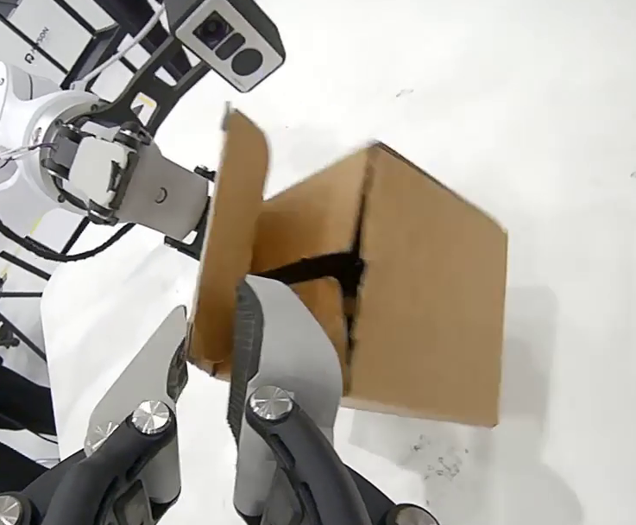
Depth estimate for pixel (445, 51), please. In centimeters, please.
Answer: around 34.8 centimeters
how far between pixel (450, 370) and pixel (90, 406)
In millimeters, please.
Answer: around 391 millimeters
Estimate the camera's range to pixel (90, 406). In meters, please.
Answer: around 0.394 meters
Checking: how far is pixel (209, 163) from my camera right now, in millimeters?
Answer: around 489 millimeters
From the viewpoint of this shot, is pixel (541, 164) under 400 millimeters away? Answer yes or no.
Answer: yes
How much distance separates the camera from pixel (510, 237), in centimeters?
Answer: around 24.7 centimeters
